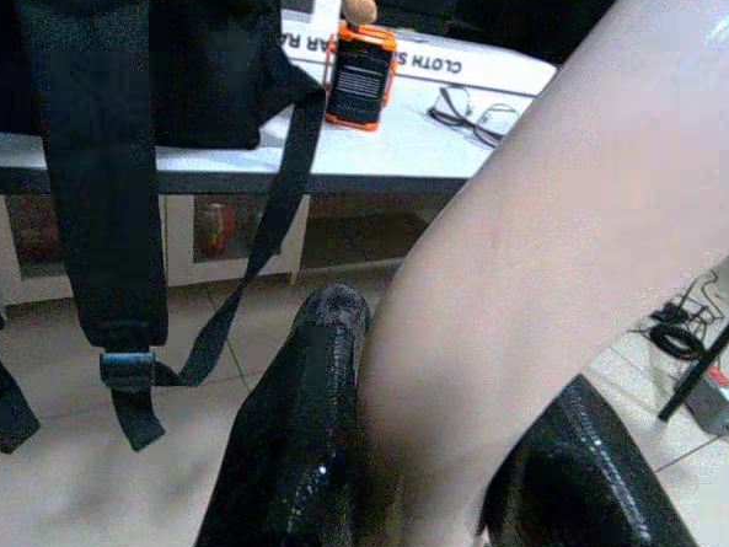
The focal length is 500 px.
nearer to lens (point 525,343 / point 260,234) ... point 525,343
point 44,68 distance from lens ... 192 mm
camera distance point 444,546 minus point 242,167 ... -290 mm
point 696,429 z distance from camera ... 1178 mm
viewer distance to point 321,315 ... 79 mm
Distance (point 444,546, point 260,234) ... 337 mm
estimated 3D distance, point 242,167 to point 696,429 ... 1280 mm
